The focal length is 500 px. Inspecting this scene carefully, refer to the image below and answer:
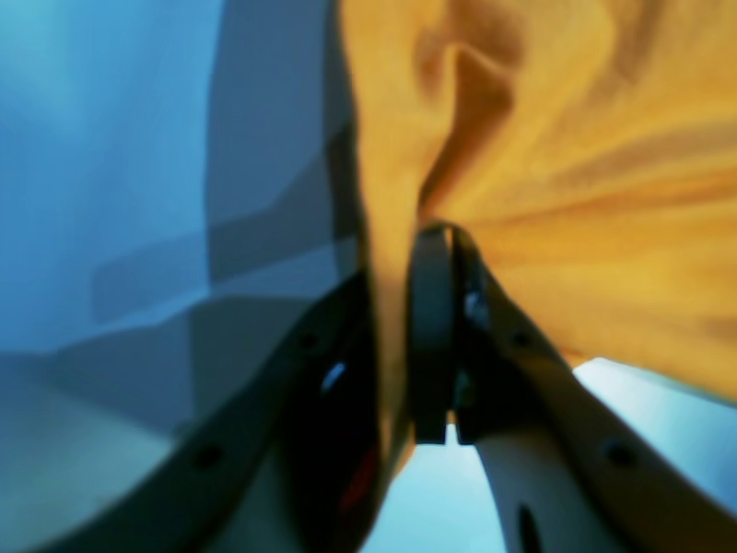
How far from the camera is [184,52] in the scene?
11.1 cm

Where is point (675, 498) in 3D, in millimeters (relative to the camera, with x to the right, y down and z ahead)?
(35, 26, 53)

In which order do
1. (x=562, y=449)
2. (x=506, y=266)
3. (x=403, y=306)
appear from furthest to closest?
(x=506, y=266)
(x=403, y=306)
(x=562, y=449)

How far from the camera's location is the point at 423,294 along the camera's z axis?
97mm

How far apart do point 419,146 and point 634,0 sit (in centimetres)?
8.4

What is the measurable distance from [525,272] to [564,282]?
0.049 ft

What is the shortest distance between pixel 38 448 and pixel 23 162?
65 mm

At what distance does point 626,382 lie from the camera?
0.172 metres

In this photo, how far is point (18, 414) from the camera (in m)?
0.120

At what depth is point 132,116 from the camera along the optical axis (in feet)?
0.365

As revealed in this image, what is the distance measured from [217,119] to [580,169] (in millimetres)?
97

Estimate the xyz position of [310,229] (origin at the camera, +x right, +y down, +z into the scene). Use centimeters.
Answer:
(-1.4, -1.2, 13.0)

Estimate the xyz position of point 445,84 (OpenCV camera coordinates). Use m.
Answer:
(0.019, -0.047, 0.124)

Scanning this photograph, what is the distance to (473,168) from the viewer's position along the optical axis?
5.00 inches

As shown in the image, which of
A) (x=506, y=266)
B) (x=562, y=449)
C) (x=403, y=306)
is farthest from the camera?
(x=506, y=266)

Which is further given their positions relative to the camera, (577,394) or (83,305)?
(83,305)

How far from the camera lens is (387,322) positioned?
0.321 feet

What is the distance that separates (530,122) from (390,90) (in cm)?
3.9

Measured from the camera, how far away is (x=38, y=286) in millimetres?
114

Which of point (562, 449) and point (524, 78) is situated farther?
point (524, 78)

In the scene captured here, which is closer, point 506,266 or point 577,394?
point 577,394

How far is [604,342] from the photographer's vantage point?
155 mm

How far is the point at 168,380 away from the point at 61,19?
7.9 centimetres
